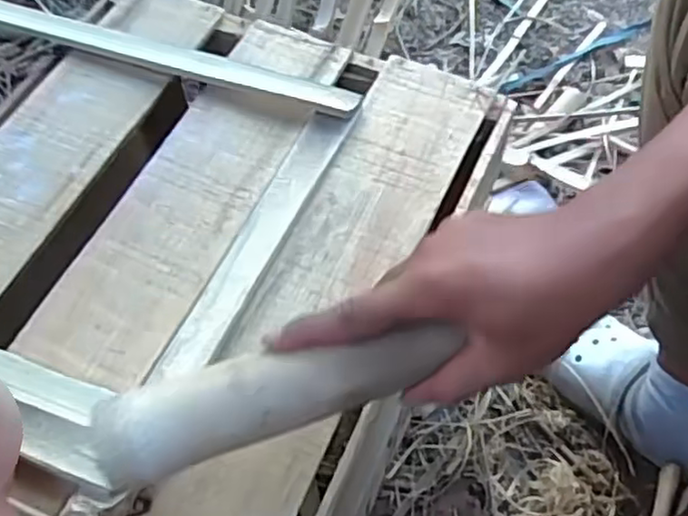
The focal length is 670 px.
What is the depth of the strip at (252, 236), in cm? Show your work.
Edge pixels: (339, 118), (176, 373)
Real size ≈ 20.7 cm
Apparent size = √((339 − 176)² + (373 − 118)²) = 303 px
Depth = focal length × real size / apparent size = 670 × 20.7 / 303 = 45.8 cm
